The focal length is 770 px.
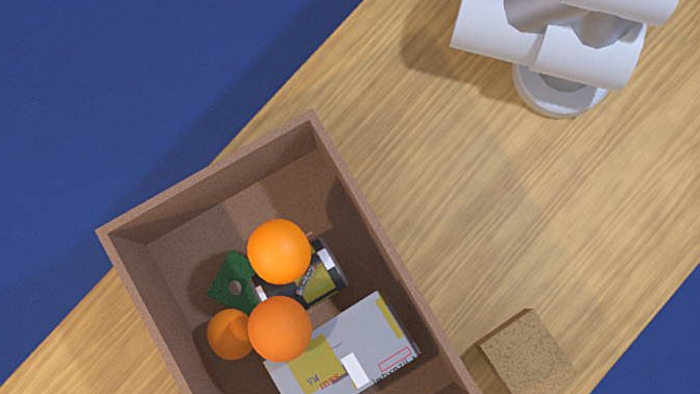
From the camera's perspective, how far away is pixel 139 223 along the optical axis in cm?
95.5

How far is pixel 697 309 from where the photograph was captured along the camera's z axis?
1.671m

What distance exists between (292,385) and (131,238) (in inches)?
11.20

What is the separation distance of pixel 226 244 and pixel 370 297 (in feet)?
0.818

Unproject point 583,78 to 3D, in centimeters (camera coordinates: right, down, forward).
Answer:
(29.6, -15.0, 96.7)

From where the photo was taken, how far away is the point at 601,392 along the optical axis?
5.412 feet

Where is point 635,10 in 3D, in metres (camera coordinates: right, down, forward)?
(0.318, -0.207, 0.850)

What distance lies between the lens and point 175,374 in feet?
2.926

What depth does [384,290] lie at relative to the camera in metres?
1.067

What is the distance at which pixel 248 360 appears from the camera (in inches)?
41.61

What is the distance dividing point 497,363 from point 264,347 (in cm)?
31.1

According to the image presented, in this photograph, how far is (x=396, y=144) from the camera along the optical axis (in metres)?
1.100

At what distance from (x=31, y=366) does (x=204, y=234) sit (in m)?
0.299

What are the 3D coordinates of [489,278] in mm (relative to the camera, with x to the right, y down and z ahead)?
(196, 115, 1069)

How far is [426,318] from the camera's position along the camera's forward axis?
0.895 m

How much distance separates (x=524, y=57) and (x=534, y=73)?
9.8 centimetres

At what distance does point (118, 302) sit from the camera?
1.075 metres
